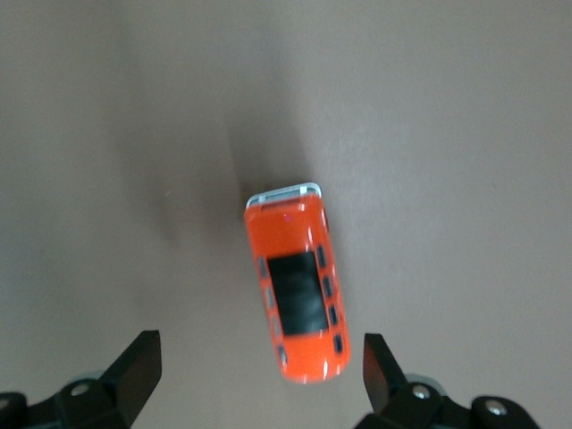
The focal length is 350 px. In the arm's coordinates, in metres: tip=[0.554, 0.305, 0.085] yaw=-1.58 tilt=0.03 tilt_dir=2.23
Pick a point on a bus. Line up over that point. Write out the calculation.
Bus: pixel (298, 290)
Where the gripper would land: (270, 312)
Error right in the image: about 0.017 m
Error up in the image: about 0.014 m
Image right, in the arm's axes = (cos(yaw), sin(yaw)) = (cos(-1.58), sin(-1.58)) = (-0.009, -1.000)
Image up, in the arm's axes = (-sin(yaw), cos(yaw)) = (1.000, -0.009)
Move = error right * image right + error up * image up = 0.017 * (-0.009, -1.000) + 0.014 * (1.000, -0.009) = (0.014, -0.017) m
New position = tip + move = (0.554, 0.305) + (0.014, -0.017) = (0.568, 0.288) m
Distance to move = sqrt(0.014^2 + (-0.017)^2) = 0.022 m
Lined up to begin with (within 0.02 m)? 0.022 >= 0.02, so no
